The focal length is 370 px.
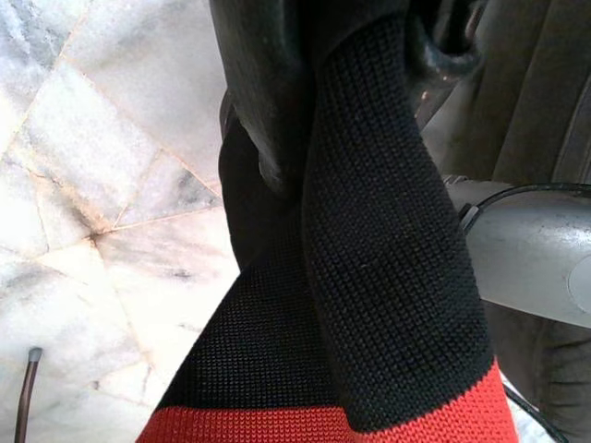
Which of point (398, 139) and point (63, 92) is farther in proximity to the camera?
point (63, 92)

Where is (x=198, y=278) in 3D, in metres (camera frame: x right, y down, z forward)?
(-0.239, 0.117, 0.903)

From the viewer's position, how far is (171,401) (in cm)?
7.2

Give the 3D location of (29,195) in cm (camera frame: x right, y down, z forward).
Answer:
(-52.6, -7.0, 72.2)

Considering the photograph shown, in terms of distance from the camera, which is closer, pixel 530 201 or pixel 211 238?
pixel 530 201

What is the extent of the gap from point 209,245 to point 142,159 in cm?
24.5

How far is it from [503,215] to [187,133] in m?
0.647

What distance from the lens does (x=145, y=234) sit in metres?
0.824

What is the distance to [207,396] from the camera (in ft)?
0.232

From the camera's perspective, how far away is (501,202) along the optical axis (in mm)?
252

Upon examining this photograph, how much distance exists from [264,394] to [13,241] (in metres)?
0.891

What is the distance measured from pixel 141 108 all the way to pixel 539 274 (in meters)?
0.708

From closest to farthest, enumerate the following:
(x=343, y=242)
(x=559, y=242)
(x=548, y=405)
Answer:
1. (x=343, y=242)
2. (x=559, y=242)
3. (x=548, y=405)

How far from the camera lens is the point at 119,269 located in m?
0.838

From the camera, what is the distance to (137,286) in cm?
87.0

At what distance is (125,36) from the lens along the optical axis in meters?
0.651

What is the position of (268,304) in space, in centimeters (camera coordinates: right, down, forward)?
(-0.6, 1.6, 7.8)

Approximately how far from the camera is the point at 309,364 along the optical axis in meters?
0.072

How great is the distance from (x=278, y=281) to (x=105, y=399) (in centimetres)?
114.7

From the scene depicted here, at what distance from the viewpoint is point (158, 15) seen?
25.44 inches

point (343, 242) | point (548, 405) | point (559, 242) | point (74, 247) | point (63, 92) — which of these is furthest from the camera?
point (74, 247)

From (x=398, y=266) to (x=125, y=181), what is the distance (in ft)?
2.641

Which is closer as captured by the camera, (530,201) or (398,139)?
(398,139)
